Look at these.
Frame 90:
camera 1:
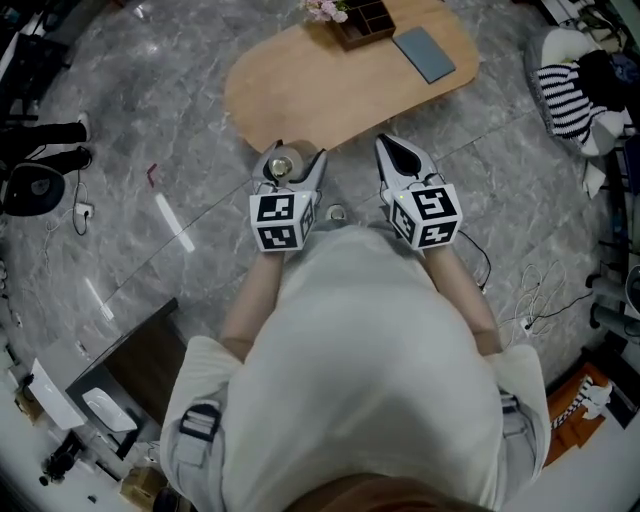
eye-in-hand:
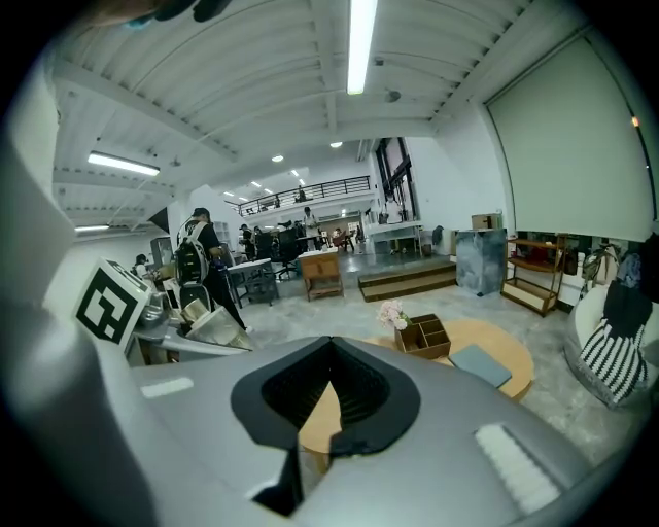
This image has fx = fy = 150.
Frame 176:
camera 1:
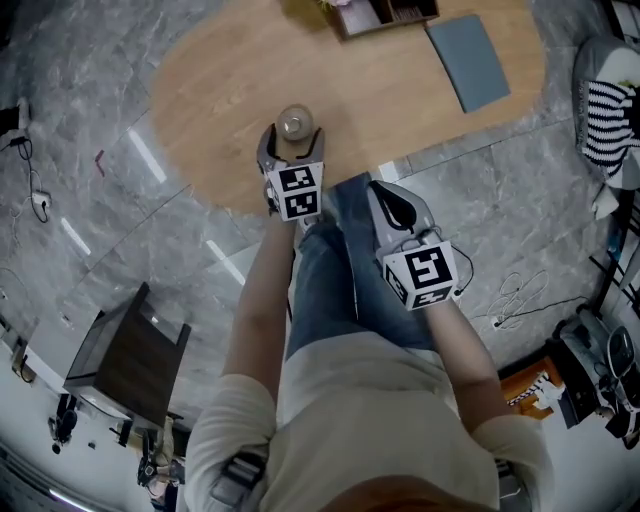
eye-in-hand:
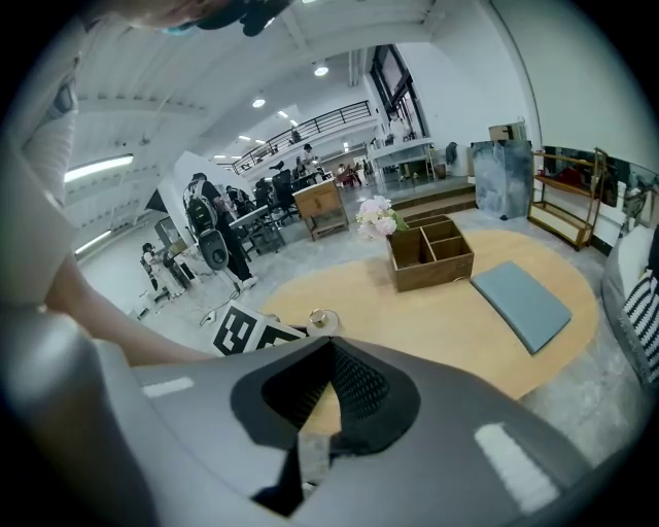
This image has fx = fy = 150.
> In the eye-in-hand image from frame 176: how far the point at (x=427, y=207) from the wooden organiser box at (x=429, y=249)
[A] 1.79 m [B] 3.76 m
[A]
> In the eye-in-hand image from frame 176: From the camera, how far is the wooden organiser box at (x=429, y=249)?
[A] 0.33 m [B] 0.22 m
[A]
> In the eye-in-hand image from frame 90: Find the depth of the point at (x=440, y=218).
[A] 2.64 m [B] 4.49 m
[A]
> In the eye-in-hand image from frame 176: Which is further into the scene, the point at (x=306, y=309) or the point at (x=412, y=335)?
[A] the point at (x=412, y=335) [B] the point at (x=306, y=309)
[B]
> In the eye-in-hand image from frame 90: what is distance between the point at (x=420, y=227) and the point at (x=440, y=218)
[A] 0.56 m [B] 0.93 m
[A]
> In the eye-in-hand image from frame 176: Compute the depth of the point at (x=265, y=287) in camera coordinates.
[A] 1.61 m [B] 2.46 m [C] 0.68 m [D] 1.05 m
[A]
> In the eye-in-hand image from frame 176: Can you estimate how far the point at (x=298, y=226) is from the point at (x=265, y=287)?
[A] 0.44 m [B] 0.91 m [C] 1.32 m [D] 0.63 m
[C]
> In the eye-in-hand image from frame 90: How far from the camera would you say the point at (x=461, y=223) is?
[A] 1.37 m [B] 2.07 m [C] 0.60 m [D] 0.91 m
[B]
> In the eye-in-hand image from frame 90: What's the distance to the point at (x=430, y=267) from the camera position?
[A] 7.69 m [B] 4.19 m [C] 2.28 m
[C]
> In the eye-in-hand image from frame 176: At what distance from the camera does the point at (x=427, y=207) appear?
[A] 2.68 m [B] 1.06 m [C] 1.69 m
[C]
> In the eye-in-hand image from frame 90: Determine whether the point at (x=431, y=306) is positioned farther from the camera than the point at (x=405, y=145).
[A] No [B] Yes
[A]
